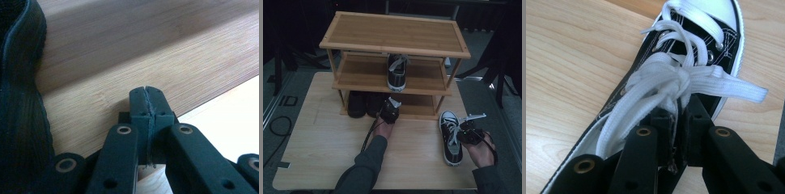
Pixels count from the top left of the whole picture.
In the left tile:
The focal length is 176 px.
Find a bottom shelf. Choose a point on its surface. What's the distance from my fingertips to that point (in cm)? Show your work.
Where the fingertips would meet: pixel (142, 108), depth ~ 11.4 cm
Bottom shelf: pixel (158, 51), depth ~ 14.7 cm
Ahead = object depth - fingertip depth = 14.7 - 11.4 = 3.3 cm
Right of the fingertips ~ 1.6 cm
Down from the fingertips ~ -4.5 cm
Distance = sqrt(ahead**2 + right**2 + down**2) = sqrt(3.3**2 + 1.6**2 + (-4.5)**2) = 5.8 cm
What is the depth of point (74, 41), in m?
0.155
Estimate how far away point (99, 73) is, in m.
0.136
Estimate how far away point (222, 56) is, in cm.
14.3
